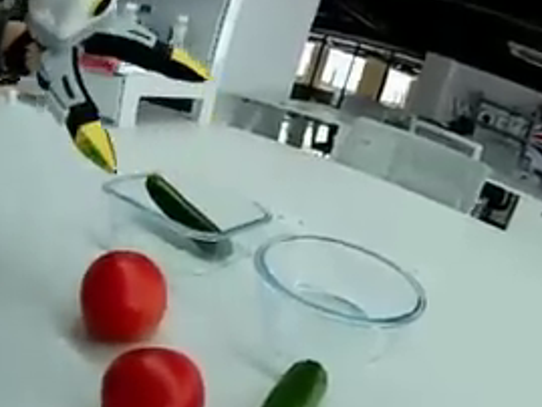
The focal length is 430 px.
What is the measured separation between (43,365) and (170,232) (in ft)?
0.931

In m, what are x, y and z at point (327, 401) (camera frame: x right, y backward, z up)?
(0.042, -0.306, -0.155)

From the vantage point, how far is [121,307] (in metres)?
0.306

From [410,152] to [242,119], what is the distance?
2.232 meters

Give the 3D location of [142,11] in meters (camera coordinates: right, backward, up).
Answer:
(-0.478, -1.377, 0.702)

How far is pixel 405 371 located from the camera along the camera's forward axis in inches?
14.16

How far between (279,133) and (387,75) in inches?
123.47

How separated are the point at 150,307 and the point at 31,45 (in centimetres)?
25.9

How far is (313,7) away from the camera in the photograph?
140.04 inches

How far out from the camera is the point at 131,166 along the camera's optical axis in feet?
2.579

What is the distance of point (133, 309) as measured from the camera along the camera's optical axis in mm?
309

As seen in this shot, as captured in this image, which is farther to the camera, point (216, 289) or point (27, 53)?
point (216, 289)

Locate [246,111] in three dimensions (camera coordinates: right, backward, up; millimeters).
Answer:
(-200, -3300, 724)

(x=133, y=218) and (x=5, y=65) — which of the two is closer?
(x=5, y=65)

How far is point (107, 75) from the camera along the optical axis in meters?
1.090

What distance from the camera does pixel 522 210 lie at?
2.038 metres

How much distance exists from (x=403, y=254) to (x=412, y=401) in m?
0.360

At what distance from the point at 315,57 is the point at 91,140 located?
6306 mm

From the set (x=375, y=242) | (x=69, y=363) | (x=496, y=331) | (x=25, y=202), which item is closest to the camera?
(x=69, y=363)

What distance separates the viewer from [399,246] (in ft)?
2.263

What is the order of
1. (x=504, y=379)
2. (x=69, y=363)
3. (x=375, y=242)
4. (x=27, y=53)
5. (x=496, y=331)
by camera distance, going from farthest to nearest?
1. (x=375, y=242)
2. (x=496, y=331)
3. (x=504, y=379)
4. (x=27, y=53)
5. (x=69, y=363)

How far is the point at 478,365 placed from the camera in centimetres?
38.9

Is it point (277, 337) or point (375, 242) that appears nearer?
point (277, 337)
